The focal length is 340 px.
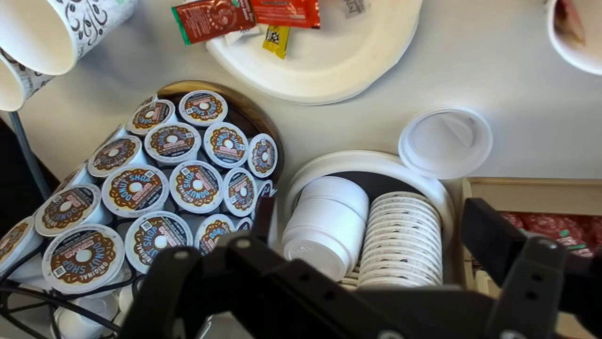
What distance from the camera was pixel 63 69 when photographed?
304mm

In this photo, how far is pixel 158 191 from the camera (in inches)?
11.71

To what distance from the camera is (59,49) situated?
30.0 centimetres

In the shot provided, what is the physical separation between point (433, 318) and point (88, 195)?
0.952 feet

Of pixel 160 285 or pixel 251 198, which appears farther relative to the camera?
pixel 251 198

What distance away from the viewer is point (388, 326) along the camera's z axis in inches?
2.83

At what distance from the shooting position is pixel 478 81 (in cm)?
33.6

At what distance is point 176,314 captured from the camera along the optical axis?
84mm

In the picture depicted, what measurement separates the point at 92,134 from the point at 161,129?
0.27m

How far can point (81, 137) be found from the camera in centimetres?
53.7

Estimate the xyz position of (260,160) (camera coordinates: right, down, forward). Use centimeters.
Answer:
(-4.9, -1.2, 39.1)

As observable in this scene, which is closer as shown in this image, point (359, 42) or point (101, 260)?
point (101, 260)

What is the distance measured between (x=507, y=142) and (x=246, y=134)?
0.931 ft

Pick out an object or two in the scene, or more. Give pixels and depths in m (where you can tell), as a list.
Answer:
- red sachet (287, 13)
- pods (137, 188): 0.292 m
- yellow packet (276, 40): 0.347 m
- white plate (324, 82): 0.362 m
- darker red packet (213, 21): 0.338 m

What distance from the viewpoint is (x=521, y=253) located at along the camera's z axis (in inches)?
4.40

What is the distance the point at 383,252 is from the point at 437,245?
67 millimetres

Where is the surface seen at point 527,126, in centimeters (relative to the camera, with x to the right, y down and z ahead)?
(22.9, -4.5, 35.3)

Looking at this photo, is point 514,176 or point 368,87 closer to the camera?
point 368,87
